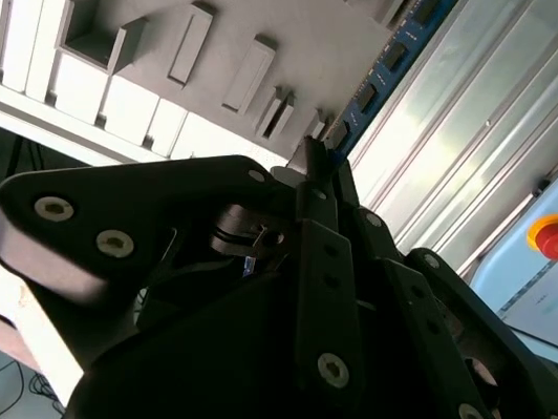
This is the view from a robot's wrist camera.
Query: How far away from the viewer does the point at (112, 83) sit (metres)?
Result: 0.318 metres
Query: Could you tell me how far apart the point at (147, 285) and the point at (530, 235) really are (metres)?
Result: 0.351 metres
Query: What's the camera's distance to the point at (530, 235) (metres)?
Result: 0.340 metres
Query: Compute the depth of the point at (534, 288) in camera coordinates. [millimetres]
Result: 375 millimetres
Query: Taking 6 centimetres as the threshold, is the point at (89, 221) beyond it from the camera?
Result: yes
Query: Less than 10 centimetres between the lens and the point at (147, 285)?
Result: yes
